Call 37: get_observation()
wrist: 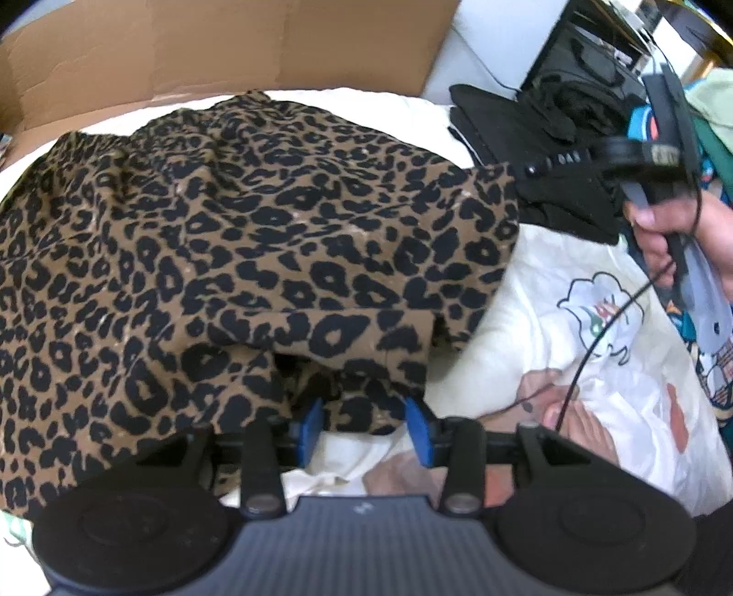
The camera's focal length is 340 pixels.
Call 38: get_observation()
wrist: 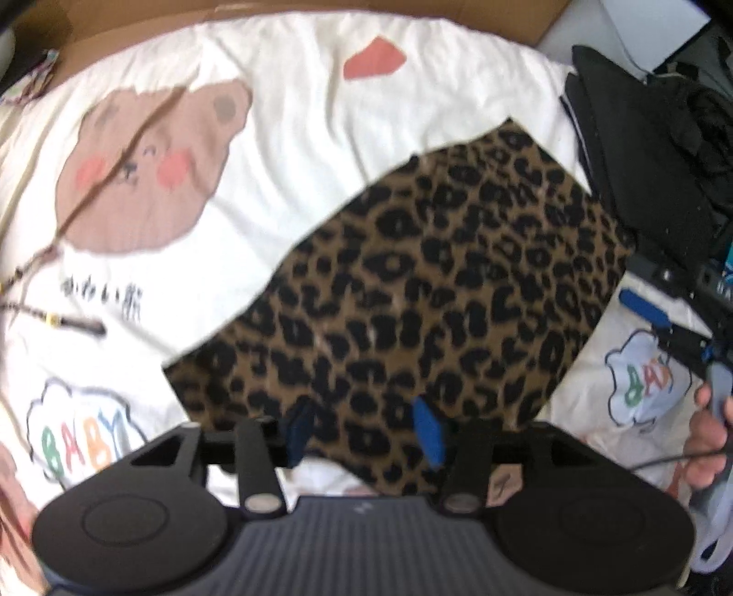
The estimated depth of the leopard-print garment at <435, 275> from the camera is 25 centimetres.
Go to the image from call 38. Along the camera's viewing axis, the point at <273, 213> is 26 centimetres out.
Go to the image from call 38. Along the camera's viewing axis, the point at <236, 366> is 23 centimetres out.
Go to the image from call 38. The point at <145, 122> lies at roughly 25 centimetres from the camera.
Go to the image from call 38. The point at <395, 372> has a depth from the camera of 24 centimetres.
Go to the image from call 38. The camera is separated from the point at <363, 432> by 23 centimetres.
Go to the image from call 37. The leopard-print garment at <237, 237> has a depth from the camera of 21 centimetres.
